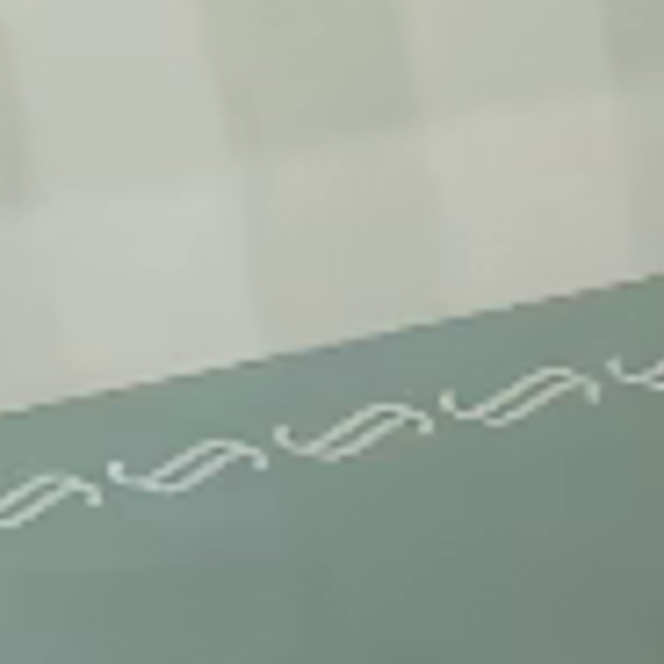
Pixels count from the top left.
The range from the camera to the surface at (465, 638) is 36.3 centimeters.
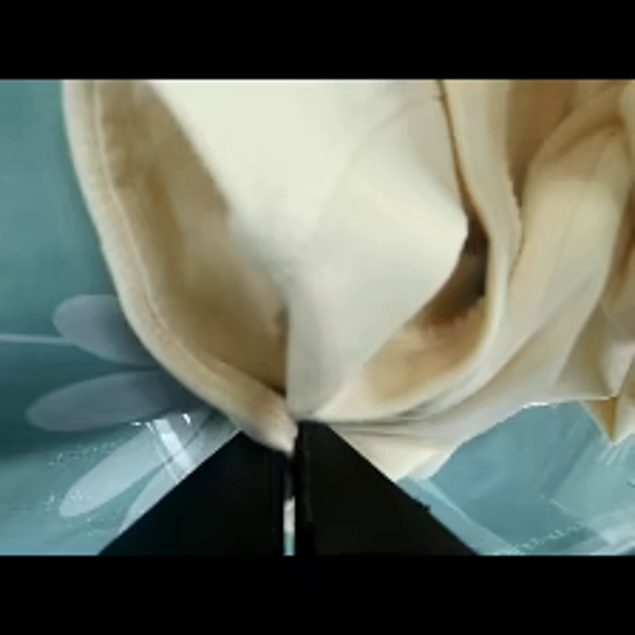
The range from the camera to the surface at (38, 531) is 14.4 centimeters.
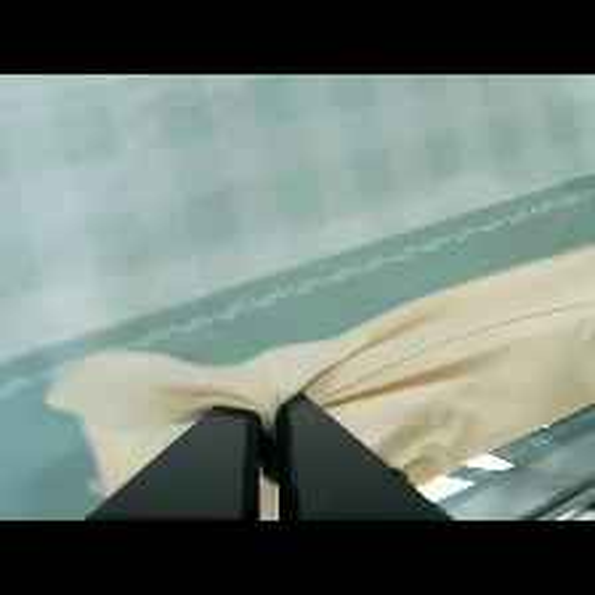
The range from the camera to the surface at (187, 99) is 50.3 centimeters.
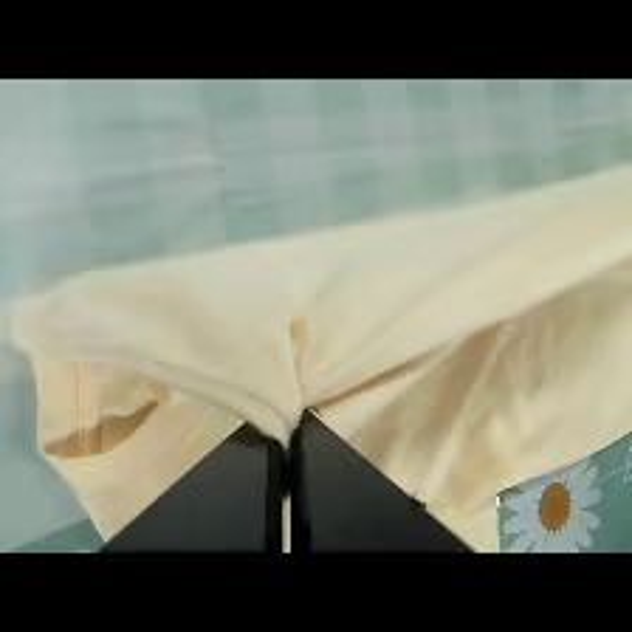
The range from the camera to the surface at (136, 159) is 37.8 centimeters.
